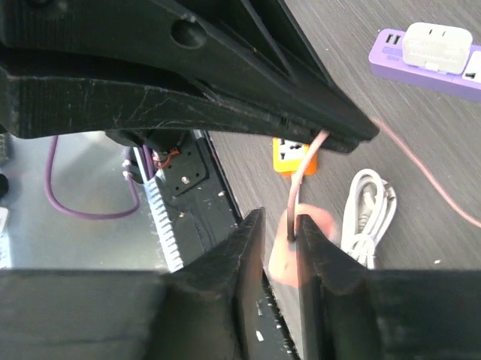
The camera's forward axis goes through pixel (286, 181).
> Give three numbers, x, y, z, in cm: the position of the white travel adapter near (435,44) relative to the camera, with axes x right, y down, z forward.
(15.0, -13.7, 32.3)
